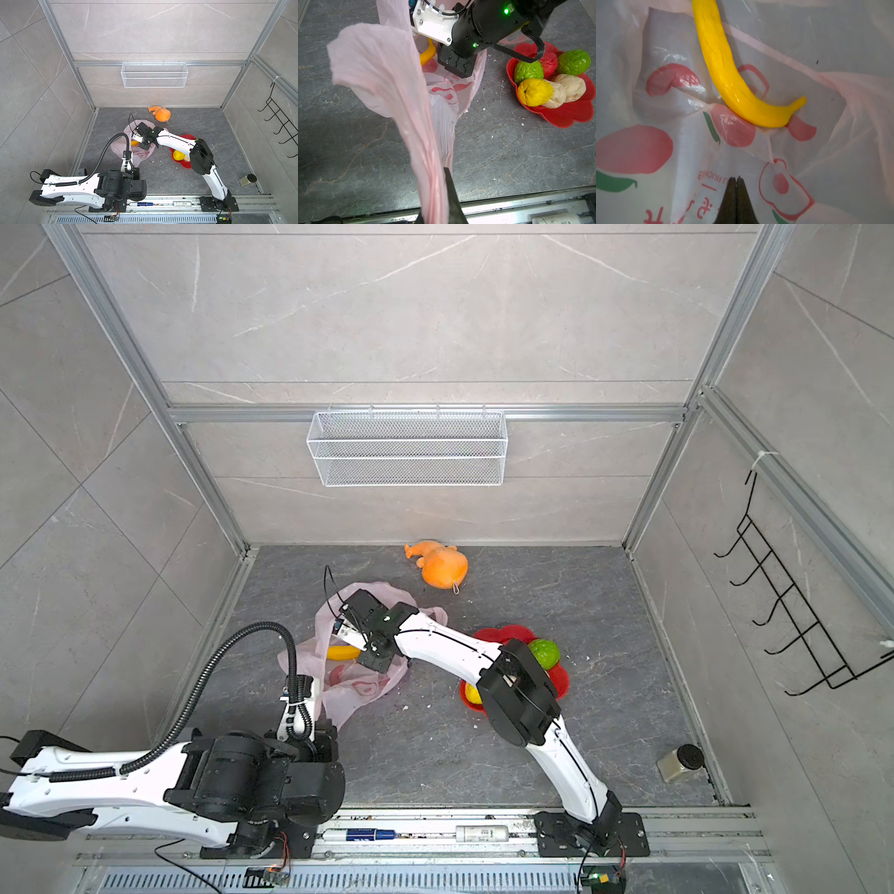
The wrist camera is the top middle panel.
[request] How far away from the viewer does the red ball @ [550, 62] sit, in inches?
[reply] 14.0 inches.
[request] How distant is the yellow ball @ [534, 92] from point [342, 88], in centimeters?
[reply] 48.0 centimeters.
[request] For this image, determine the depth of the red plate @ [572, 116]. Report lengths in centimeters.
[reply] 33.9 centimeters.
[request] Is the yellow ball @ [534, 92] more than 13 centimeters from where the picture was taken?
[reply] Yes.
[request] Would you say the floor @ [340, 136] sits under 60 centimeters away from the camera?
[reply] Yes.
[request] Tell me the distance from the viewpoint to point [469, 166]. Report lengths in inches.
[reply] 12.0 inches.
